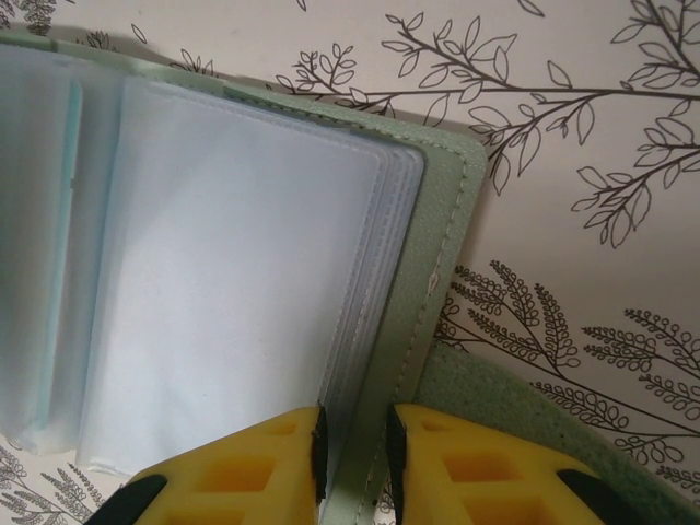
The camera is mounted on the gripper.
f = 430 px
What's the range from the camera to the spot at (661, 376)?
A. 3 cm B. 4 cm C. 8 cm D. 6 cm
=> C.
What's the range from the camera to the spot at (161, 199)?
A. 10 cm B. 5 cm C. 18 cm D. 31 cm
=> A.
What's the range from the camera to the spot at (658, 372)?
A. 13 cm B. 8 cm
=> B.
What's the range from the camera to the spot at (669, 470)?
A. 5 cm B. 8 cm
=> B.
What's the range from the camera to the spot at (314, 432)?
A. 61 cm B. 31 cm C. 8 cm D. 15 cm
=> C.
